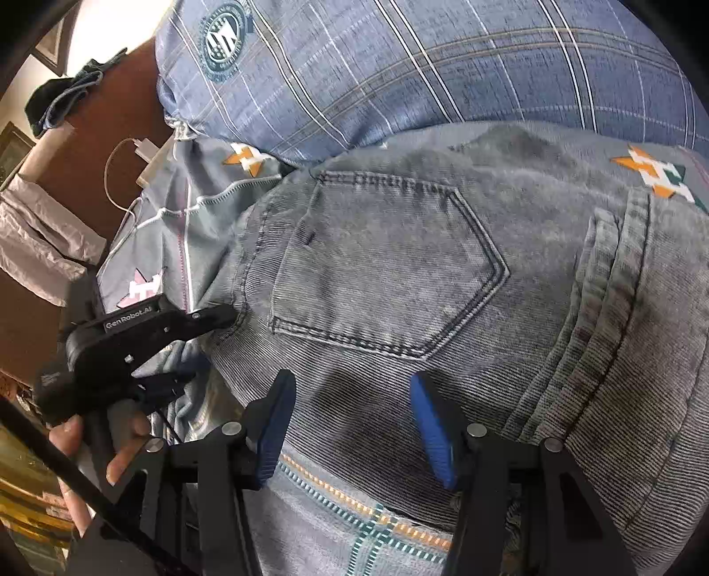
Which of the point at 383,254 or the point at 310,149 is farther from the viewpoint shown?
the point at 310,149

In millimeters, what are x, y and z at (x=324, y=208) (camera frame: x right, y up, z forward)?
(-18, 65, 175)

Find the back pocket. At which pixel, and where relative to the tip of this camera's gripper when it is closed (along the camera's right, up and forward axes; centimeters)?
(381, 266), offset (1.6, 5.8, 1.9)

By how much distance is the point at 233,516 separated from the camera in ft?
0.139

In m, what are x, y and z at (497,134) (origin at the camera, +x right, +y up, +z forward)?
(0.102, 0.118, 0.140)

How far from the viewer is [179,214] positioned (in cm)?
34.5

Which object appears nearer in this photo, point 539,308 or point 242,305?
point 539,308

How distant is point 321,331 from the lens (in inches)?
5.97

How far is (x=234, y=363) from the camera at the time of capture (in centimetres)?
17.3

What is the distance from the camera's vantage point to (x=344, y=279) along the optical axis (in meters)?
0.156

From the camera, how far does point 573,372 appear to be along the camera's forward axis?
75 mm

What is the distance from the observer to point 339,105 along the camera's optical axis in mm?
273

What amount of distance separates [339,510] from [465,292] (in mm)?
138

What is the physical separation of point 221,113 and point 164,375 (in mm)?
420

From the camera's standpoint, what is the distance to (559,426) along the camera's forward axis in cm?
7.0

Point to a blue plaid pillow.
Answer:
[443,71]

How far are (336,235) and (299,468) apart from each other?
0.492 feet

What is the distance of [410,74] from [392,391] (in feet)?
0.985
